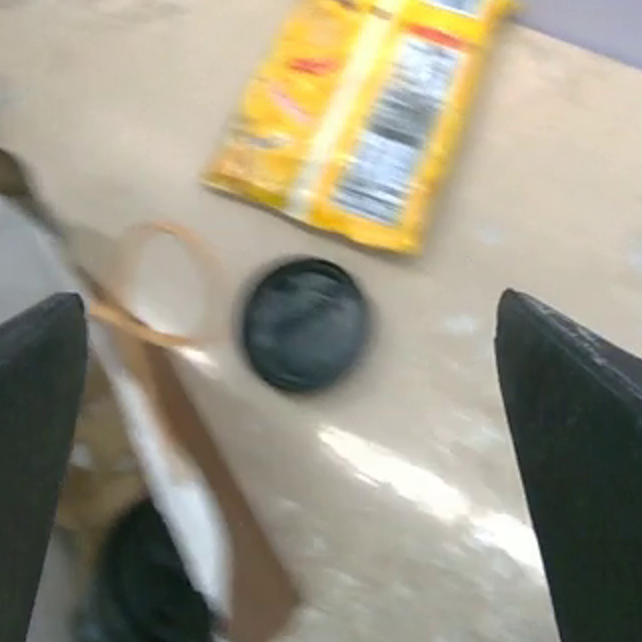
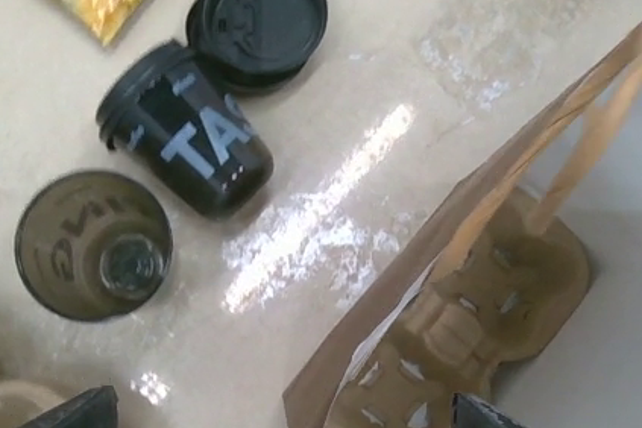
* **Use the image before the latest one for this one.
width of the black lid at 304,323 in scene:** 9.7 centimetres.
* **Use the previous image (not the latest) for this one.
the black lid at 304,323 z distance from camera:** 54.7 centimetres.
